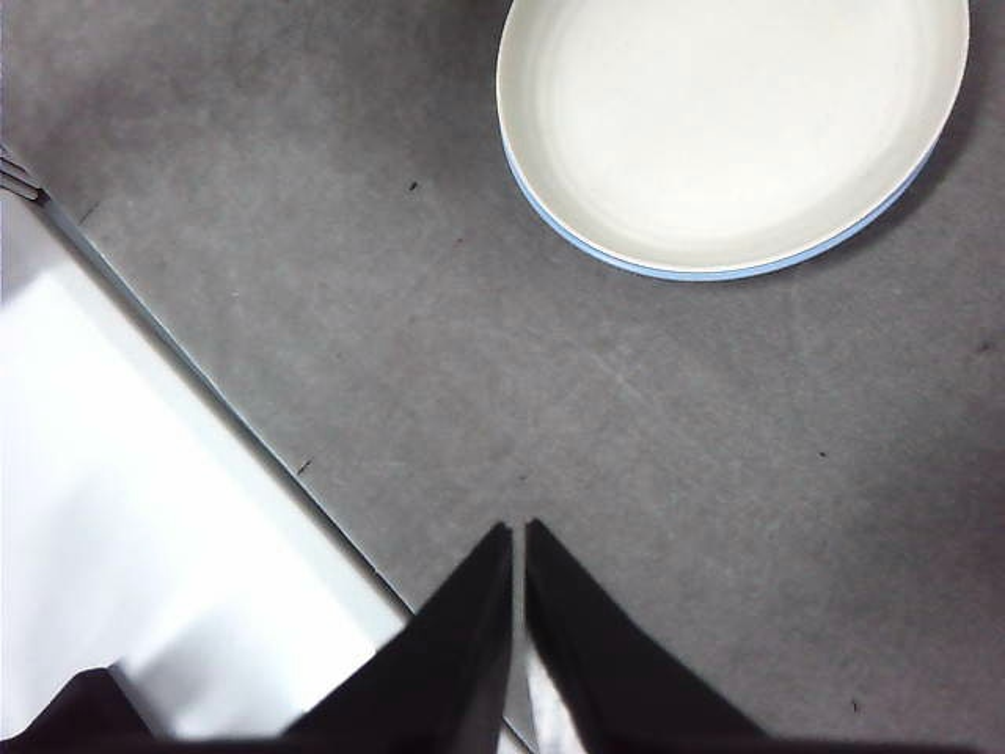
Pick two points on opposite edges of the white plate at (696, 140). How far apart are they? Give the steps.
Real size ≈ 18.5 cm
Edge pixels: (503, 139), (936, 139)
Size in pixels = 936 − 503 = 433 px
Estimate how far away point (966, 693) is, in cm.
26.9
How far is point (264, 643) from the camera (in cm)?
34.2
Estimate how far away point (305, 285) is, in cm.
38.1
